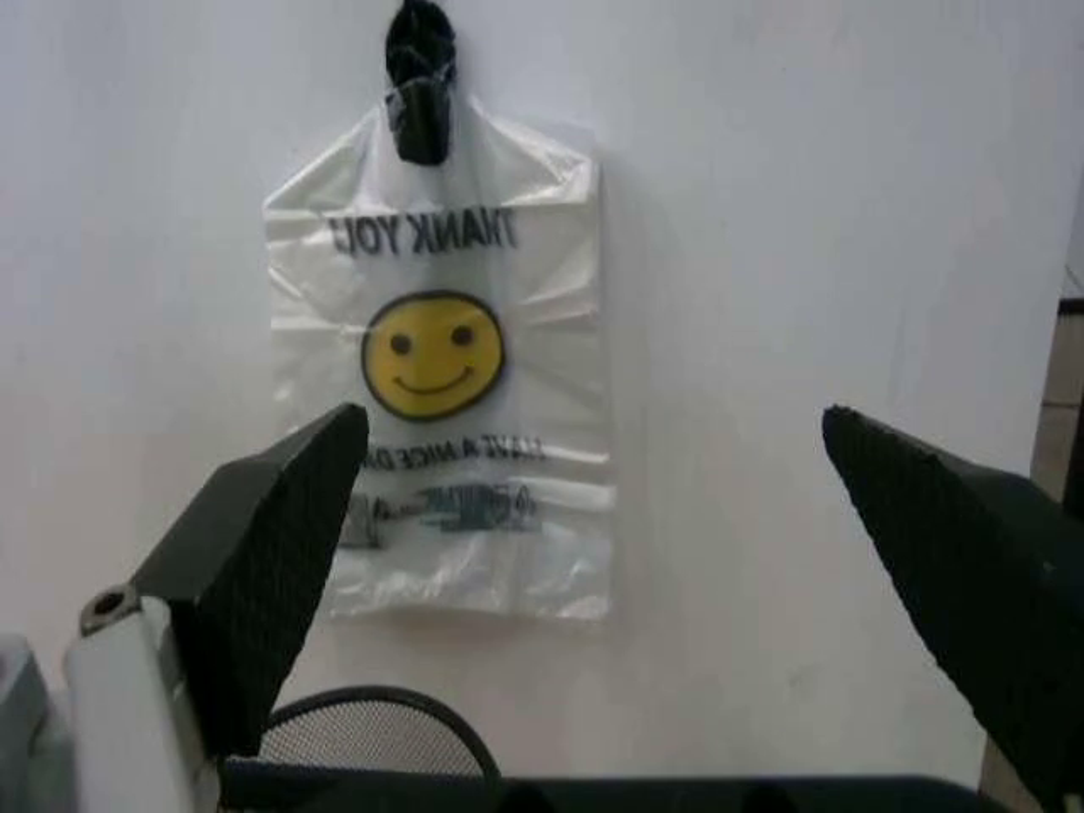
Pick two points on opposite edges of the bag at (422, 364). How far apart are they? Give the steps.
Physical size: about 29.3 cm
Edge pixels: (276, 372), (601, 355)
Apparent size = sqrt((601 - 276)^2 + (372 - 355)^2) = 325 px
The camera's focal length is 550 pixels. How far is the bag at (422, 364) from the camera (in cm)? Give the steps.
Distance from the camera = focal length * physical size / apparent size = 550 * 29.3 / 325 = 49.6 cm
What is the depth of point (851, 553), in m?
0.505
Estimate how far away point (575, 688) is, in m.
0.566
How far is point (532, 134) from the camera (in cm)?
43.7
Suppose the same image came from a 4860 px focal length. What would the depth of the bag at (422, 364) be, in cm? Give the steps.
Distance from the camera = focal length * physical size / apparent size = 4860 * 29.3 / 325 = 438.1 cm
